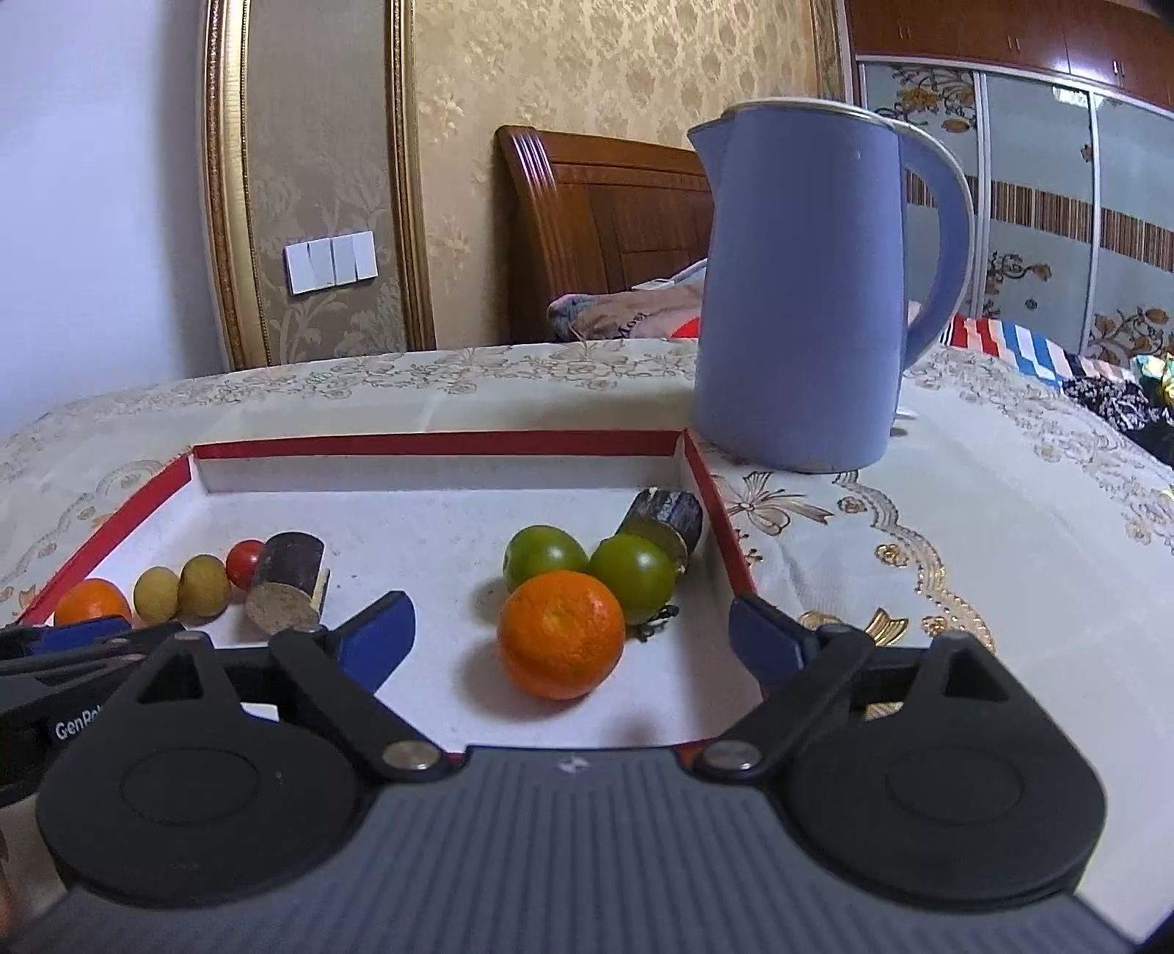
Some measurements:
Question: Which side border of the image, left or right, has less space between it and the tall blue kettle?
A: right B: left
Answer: A

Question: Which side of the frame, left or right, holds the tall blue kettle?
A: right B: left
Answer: A

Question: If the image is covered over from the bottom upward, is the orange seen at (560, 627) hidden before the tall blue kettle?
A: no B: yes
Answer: B

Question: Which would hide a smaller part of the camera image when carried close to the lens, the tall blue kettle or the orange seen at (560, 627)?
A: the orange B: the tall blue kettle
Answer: A

